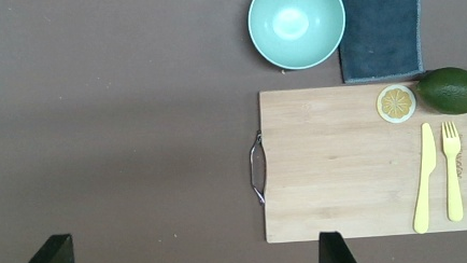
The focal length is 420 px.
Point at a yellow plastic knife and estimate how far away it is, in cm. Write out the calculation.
Location: (427, 134)
Opposite edges: (421, 233), (430, 127)
Size in the image = sqrt((430 - 421)^2 + (233 - 127)^2) = 106 px
True size: about 16.7 cm
Distance = focal length * true size / size in the image = 420 * 16.7 / 106 = 66.2 cm
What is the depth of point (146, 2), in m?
0.614
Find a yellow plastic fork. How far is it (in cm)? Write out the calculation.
Location: (451, 137)
Opposite edges: (450, 122), (454, 221)
Size in the image = sqrt((454 - 450)^2 + (221 - 122)^2) = 99 px
True size: about 15.6 cm
Distance = focal length * true size / size in the image = 420 * 15.6 / 99 = 66.2 cm
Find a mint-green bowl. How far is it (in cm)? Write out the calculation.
Location: (298, 10)
Opposite edges: (249, 19), (344, 19)
Size in the image = 344 - 249 = 95 px
True size: about 13.2 cm
Distance = focal length * true size / size in the image = 420 * 13.2 / 95 = 58.4 cm
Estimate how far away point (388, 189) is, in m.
0.638
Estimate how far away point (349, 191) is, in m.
0.637
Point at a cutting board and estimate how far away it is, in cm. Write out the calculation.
Location: (341, 164)
Opposite edges: (365, 85), (374, 235)
Size in the image = sqrt((374 - 365)^2 + (235 - 85)^2) = 150 px
True size: about 23.4 cm
Distance = focal length * true size / size in the image = 420 * 23.4 / 150 = 65.5 cm
